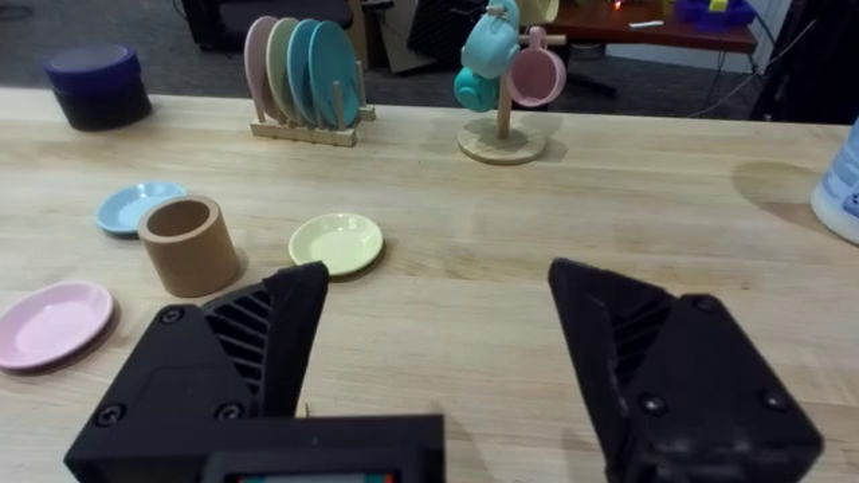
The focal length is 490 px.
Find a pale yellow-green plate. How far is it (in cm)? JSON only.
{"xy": [336, 242], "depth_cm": 43.1}
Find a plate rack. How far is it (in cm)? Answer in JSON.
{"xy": [306, 134], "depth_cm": 56.7}
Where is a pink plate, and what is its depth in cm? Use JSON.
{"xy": [50, 324], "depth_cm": 35.7}
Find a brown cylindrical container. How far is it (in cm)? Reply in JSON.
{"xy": [188, 244], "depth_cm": 35.4}
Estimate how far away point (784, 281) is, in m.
0.401
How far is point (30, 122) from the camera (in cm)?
60.9
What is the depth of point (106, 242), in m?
0.436
